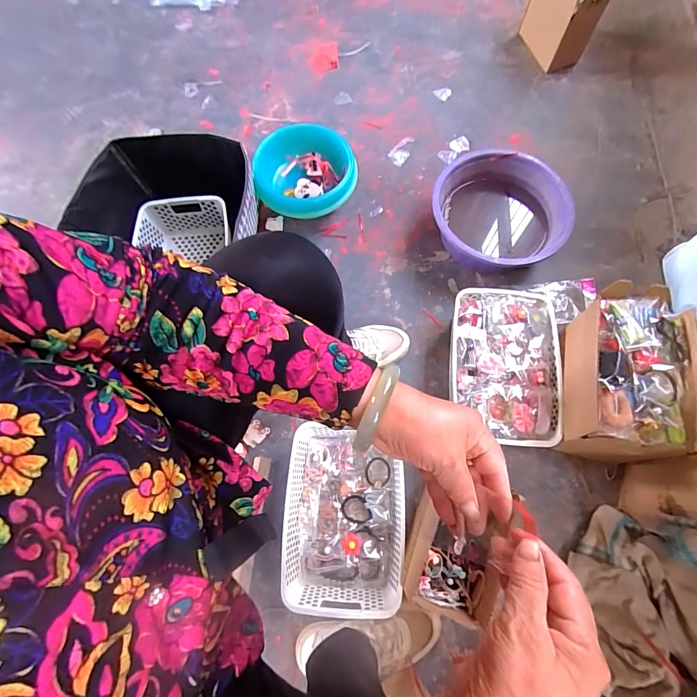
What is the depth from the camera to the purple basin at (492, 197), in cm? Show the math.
Edge pixels: (431, 211), (575, 211)
Physical size across the line of sight: about 32.3 cm
Size in pixels = 575 - 431 = 144 px
Focal length: about 380 px
Depth = focal length * physical size / size in pixels = 380 * 32.3 / 144 = 85.2 cm
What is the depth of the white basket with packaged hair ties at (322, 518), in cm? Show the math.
Edge pixels: (347, 429), (338, 619)
Physical size across the line of sight: about 34.1 cm
Size in pixels = sqrt((347 - 338)^2 + (619 - 429)^2) = 190 px
Depth = focal length * physical size / size in pixels = 380 * 34.1 / 190 = 68.2 cm
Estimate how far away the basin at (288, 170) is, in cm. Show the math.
Edge pixels: (251, 171), (358, 171)
Physical size across the line of sight: about 25.3 cm
Size in pixels = 358 - 251 = 107 px
Depth = focal length * physical size / size in pixels = 380 * 25.3 / 107 = 89.9 cm
